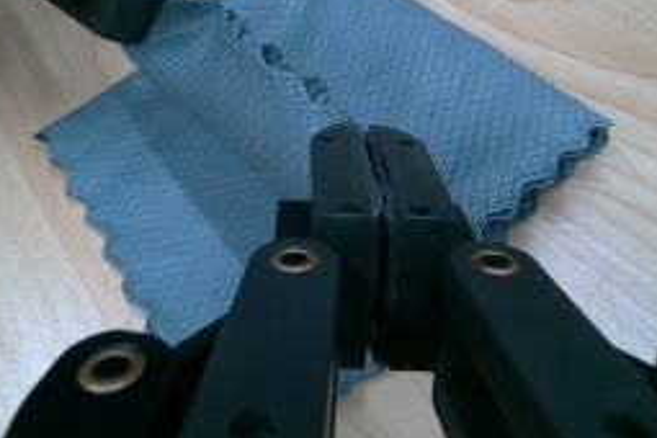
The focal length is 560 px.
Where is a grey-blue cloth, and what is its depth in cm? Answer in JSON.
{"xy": [307, 50], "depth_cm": 17.2}
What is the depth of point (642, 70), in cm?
16.7
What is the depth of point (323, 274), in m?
0.068
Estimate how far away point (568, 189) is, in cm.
14.7
